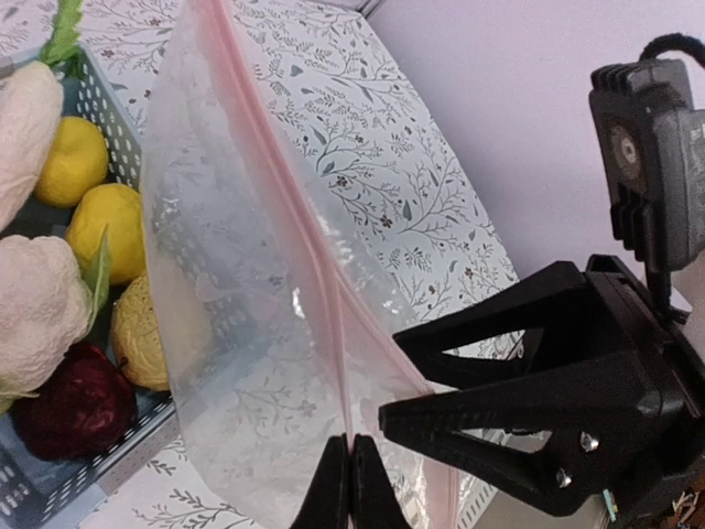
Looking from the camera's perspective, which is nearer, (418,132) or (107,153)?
(107,153)

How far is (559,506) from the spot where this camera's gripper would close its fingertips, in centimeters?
8.1

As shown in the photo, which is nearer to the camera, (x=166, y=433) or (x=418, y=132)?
(x=166, y=433)

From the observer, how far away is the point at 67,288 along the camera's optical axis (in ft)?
0.57

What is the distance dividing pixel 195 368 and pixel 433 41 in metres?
0.72

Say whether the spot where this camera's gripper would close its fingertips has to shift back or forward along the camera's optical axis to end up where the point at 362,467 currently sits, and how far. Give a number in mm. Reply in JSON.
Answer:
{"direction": "back", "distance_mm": 19}

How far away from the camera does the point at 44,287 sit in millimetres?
154

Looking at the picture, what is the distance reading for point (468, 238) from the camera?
0.57m

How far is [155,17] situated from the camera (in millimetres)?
368

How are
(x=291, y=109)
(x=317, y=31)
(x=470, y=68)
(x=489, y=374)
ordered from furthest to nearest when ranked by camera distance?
(x=470, y=68) > (x=317, y=31) > (x=291, y=109) > (x=489, y=374)

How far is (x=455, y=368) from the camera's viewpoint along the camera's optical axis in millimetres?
143

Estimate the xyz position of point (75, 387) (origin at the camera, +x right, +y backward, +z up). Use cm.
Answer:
(-15.3, -16.4, -7.1)

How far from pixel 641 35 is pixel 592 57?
0.10 m

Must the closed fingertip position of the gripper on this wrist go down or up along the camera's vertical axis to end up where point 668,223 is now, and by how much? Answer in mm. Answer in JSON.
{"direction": "up", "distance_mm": 61}

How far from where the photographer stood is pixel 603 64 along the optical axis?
1.512 ft

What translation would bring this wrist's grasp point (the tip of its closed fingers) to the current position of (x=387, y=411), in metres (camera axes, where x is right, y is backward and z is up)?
(0.012, -0.015, 0.005)

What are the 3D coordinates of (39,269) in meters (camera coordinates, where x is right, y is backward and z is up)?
(-0.168, -0.156, -0.005)

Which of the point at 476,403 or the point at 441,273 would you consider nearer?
the point at 476,403

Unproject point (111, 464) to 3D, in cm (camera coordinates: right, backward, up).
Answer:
(-12.8, -15.4, -11.1)

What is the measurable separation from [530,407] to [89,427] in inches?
8.51

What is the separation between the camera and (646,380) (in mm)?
77

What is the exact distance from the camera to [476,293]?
1.746 feet

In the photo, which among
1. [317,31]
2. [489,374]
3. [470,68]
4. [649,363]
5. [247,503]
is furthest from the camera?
[470,68]

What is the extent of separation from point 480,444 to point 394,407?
3.5 cm

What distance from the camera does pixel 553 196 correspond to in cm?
59.5

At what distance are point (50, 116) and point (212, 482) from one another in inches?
11.10

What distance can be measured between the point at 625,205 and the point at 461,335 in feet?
0.25
